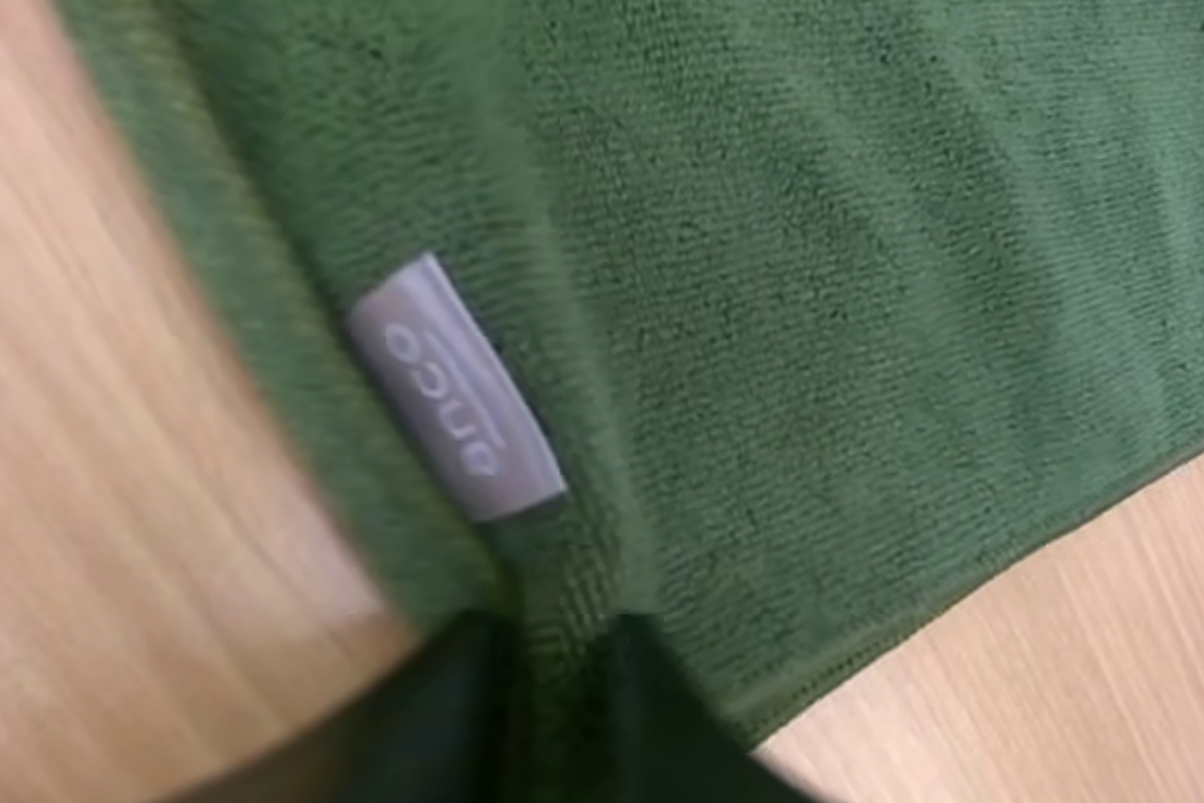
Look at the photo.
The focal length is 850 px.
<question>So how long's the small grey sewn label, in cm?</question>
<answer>around 3.6 cm</answer>
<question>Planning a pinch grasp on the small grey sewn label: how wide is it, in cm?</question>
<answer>around 1.5 cm</answer>
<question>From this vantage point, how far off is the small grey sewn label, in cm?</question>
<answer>around 11.3 cm</answer>
